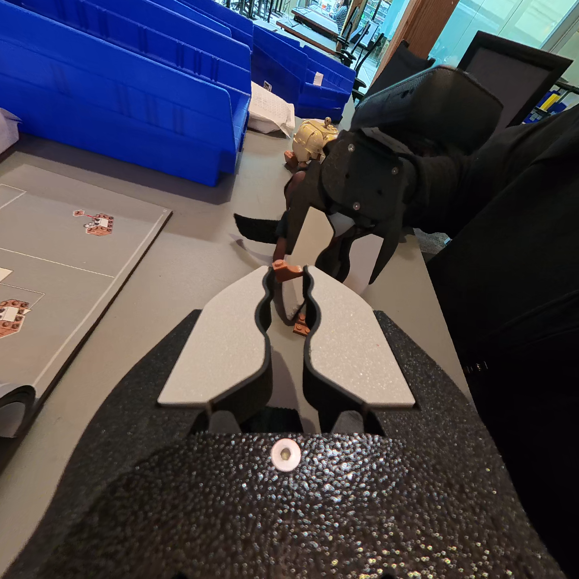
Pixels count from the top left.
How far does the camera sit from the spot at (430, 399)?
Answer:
6.3 centimetres
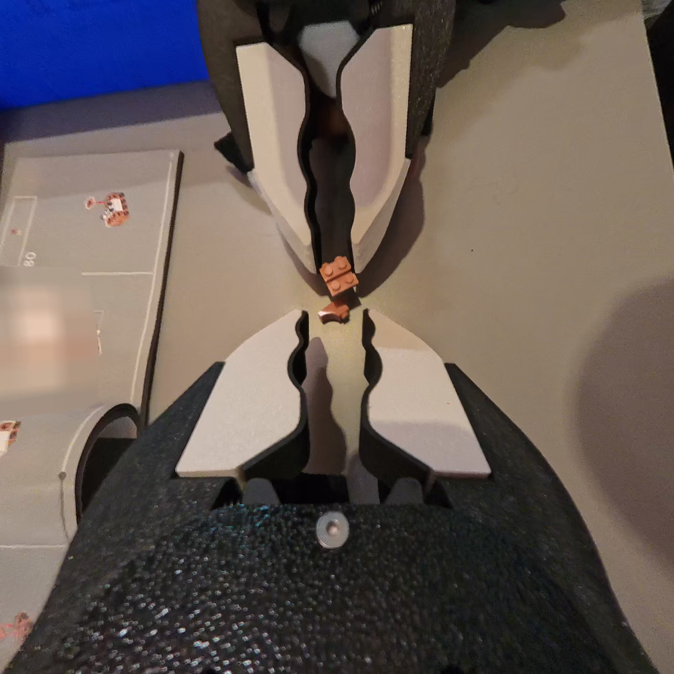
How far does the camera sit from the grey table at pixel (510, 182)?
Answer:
18.3 centimetres
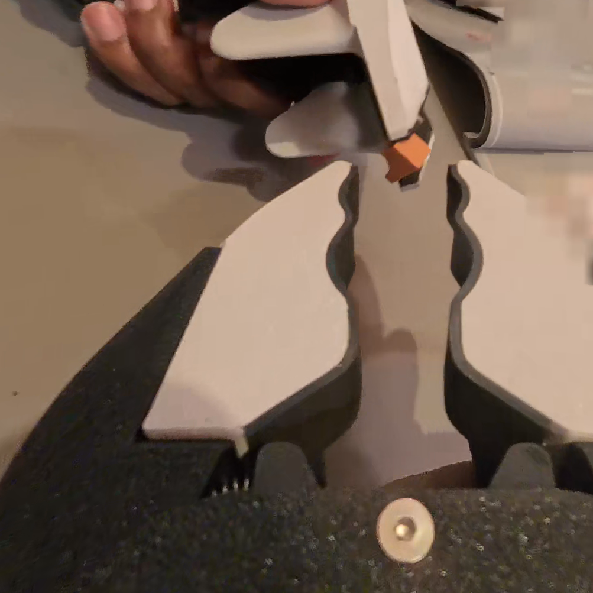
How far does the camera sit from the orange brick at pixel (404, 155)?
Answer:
12.5 centimetres
